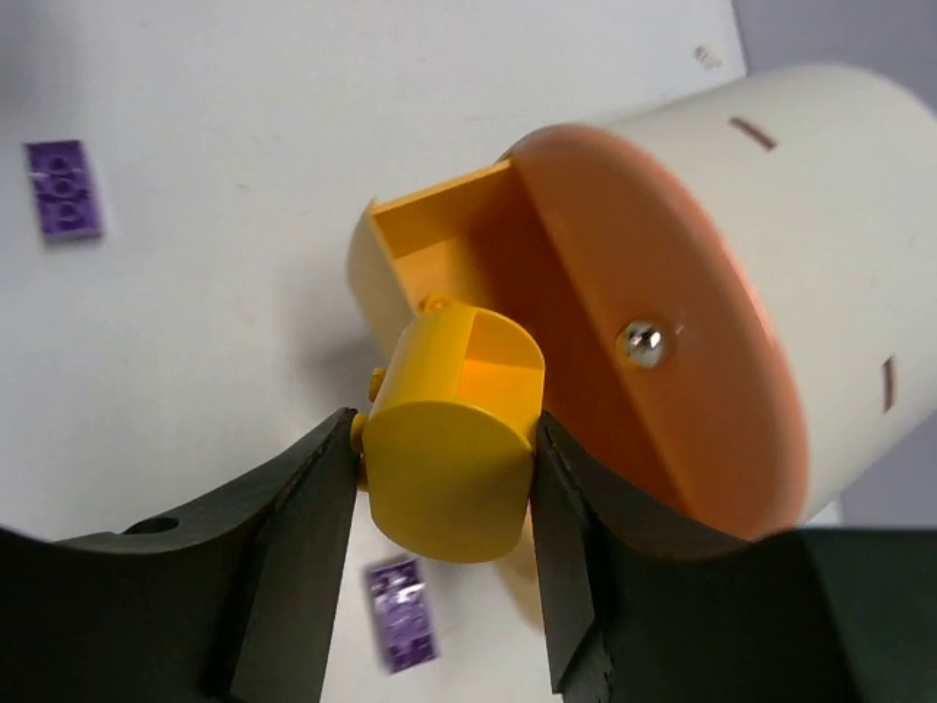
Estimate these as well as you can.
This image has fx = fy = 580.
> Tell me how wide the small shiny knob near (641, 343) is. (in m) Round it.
Approximately 0.02 metres.
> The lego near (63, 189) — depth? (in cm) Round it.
Approximately 36 centimetres.
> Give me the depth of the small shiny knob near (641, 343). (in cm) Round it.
Approximately 23 centimetres.
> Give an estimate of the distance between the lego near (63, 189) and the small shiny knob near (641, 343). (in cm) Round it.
Approximately 36 centimetres.
